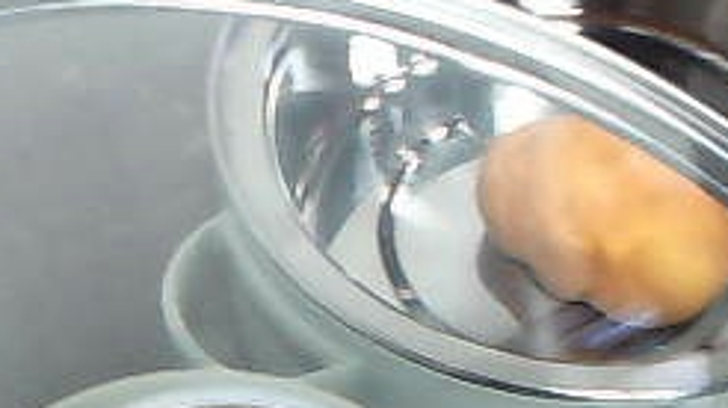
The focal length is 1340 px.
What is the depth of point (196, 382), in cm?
11.4
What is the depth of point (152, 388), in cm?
11.5
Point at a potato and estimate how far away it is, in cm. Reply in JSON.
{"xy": [608, 226], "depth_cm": 43.1}
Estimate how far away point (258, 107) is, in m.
0.428
